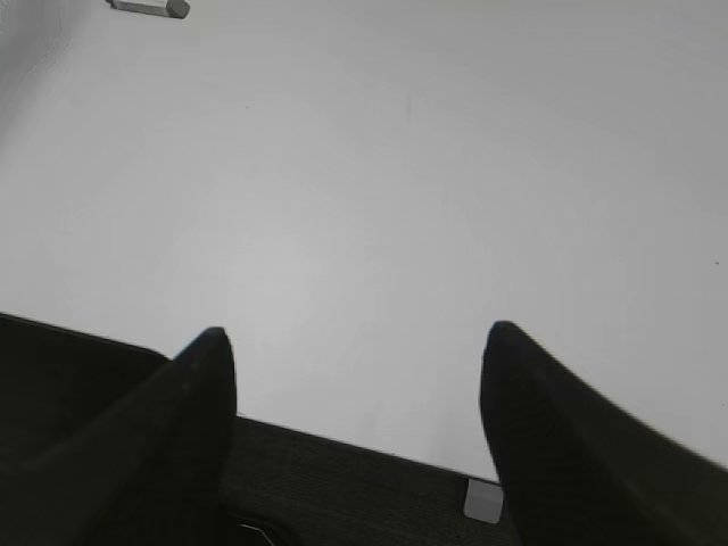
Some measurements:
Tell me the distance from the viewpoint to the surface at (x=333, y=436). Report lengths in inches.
11.9 in
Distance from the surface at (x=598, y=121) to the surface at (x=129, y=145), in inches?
12.9 in
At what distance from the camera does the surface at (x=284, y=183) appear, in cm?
37.4 cm
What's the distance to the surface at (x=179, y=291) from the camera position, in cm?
34.1 cm
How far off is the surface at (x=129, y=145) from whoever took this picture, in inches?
15.3 in
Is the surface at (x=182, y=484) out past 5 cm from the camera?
Yes
